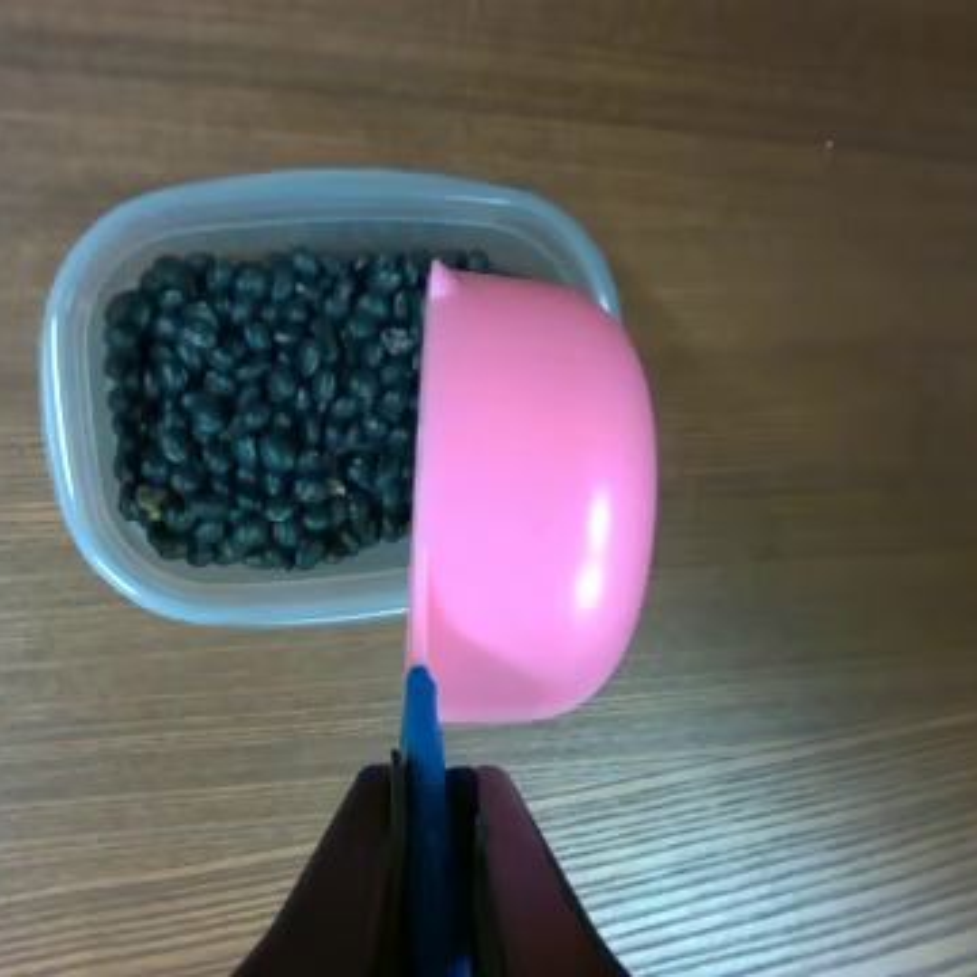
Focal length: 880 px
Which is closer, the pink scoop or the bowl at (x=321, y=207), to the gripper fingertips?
pink scoop

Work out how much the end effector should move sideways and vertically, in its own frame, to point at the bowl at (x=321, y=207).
left 1.3 inches, up 1.6 inches

